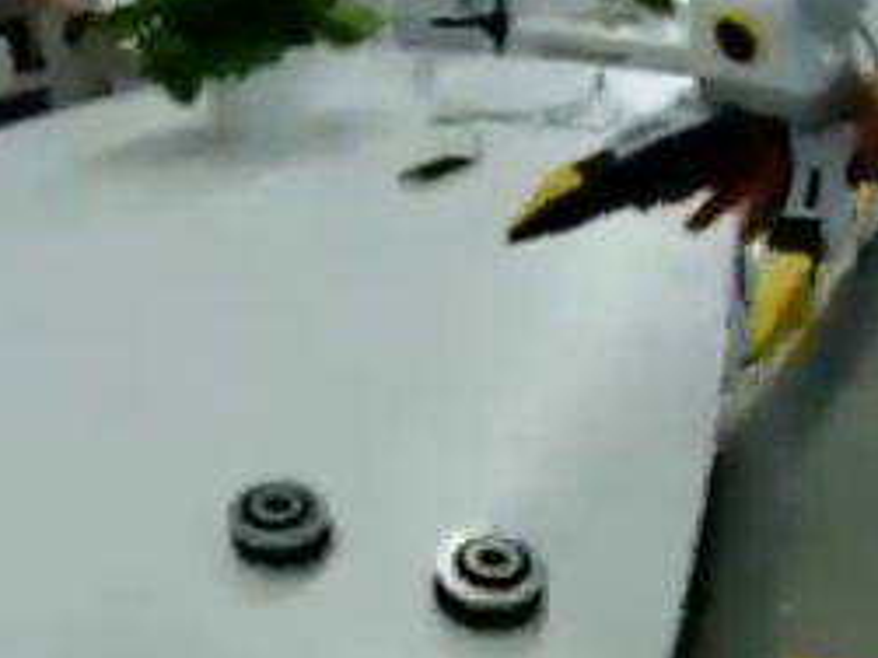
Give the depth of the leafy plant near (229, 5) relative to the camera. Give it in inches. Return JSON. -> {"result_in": 33.2}
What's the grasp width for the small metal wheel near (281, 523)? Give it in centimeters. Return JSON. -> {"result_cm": 4.2}
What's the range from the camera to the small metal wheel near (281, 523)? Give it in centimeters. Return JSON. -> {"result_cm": 30.1}
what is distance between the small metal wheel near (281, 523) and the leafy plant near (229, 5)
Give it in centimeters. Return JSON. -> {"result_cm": 74.6}
